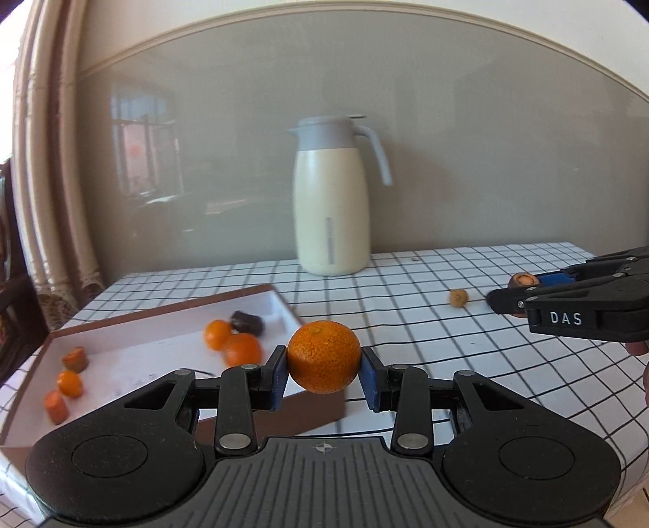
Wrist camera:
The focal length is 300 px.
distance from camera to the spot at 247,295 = 15.6 inches
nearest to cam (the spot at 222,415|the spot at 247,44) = the spot at 222,415
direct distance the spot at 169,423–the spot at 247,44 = 27.4 inches
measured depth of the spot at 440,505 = 1.6 inches
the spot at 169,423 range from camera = 2.5 inches
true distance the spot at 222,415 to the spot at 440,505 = 2.2 inches
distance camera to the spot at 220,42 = 18.9 inches
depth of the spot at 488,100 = 21.0 inches
